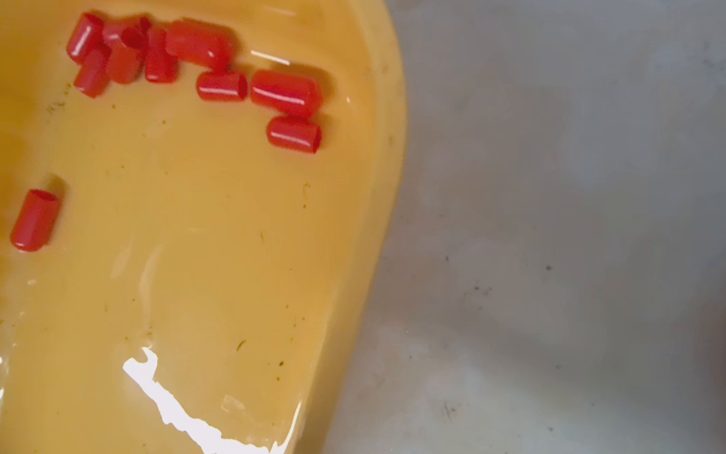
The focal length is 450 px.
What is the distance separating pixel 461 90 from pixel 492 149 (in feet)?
0.066

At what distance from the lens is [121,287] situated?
6.74 inches

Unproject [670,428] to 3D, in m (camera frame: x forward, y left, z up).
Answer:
(0.141, -0.088, -0.054)

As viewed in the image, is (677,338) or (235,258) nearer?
(677,338)

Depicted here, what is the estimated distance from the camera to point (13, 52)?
15.4cm

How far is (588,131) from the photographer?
0.144 m

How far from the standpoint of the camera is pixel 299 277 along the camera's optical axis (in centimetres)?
15.8

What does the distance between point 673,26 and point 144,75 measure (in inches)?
6.86

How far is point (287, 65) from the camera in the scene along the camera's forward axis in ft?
0.512

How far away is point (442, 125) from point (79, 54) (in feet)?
0.440

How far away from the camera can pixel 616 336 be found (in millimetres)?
143

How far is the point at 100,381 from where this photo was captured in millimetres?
174

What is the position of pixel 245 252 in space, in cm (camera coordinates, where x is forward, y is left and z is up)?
(16.2, 4.4, -0.9)

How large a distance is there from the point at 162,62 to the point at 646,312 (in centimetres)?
17.5

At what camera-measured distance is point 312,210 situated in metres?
0.157

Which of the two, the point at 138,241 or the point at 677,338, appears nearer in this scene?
the point at 677,338

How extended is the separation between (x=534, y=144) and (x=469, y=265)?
0.040 metres

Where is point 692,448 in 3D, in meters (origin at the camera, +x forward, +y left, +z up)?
(0.140, -0.094, -0.059)

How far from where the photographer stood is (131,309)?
170mm

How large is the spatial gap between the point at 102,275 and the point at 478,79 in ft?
0.511
